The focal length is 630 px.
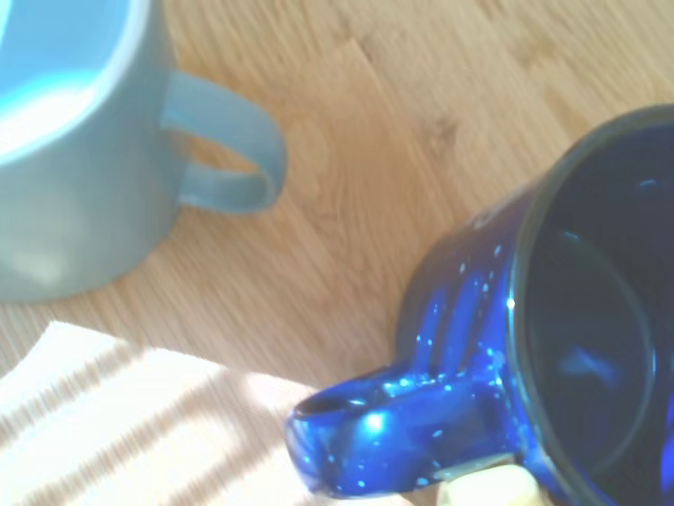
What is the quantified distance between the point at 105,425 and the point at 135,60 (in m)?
0.108

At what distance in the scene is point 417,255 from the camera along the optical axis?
0.210m

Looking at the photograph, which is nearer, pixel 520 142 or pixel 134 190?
pixel 134 190

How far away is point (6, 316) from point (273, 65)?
11.2 cm

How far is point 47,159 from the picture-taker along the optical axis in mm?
113

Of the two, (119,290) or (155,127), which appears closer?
(155,127)

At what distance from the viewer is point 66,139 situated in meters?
0.112

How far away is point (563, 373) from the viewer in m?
0.194

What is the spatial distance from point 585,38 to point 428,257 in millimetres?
118

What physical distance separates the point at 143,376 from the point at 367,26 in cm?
13.9

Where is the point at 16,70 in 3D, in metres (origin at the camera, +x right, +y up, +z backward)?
(-0.057, 0.032, -0.110)

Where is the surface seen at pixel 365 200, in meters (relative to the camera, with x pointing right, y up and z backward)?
(0.007, 0.019, -0.210)

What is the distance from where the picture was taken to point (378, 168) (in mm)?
213

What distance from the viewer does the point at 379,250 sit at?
0.207 metres

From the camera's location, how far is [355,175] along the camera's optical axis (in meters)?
0.211

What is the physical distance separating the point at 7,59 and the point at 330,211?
111mm

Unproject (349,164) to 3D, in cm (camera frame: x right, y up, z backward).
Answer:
(0.1, 3.1, -21.1)

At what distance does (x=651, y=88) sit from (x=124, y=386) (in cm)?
22.1

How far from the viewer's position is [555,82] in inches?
9.40

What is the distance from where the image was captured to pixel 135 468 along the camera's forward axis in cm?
17.7
